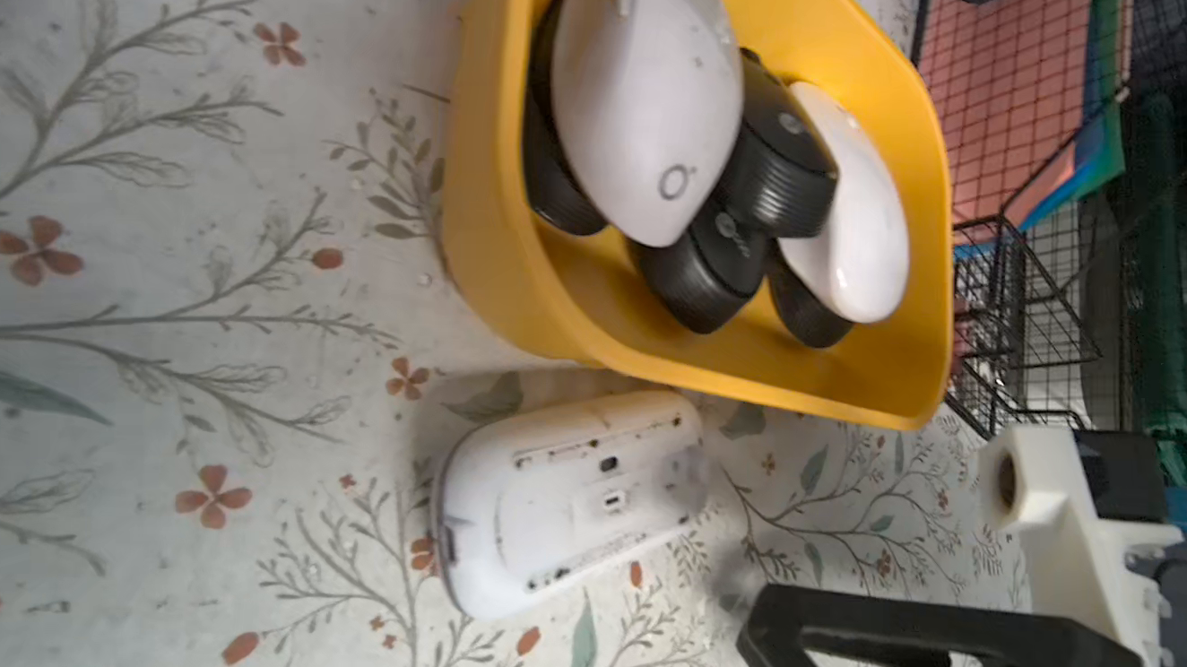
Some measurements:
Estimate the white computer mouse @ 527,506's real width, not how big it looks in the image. 5.2 cm
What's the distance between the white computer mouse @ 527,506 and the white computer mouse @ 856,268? 16.4 cm
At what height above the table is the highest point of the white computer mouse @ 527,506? 3.0 cm
